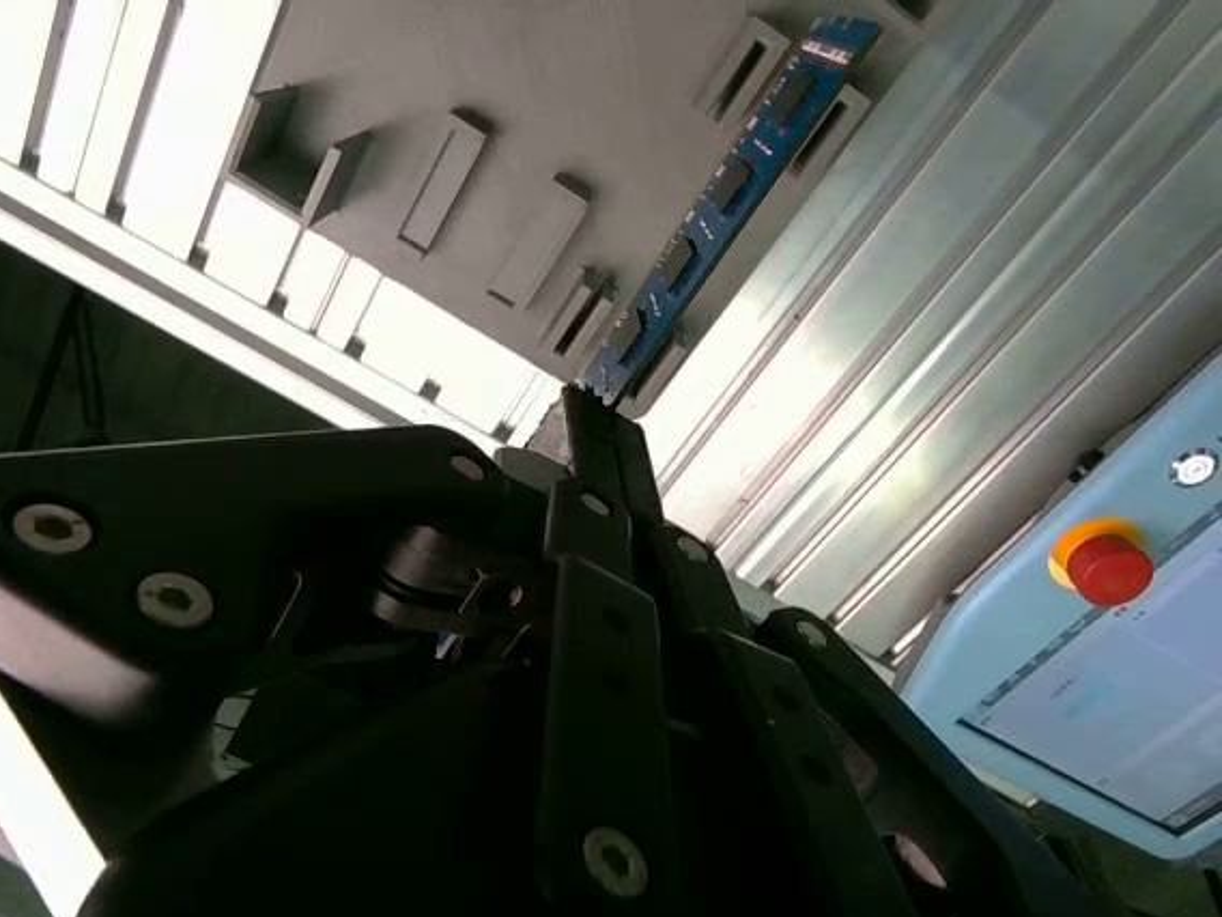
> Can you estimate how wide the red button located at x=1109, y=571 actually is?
Approx. 3.0 cm
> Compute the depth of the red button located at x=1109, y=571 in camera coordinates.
Approx. 34.3 cm
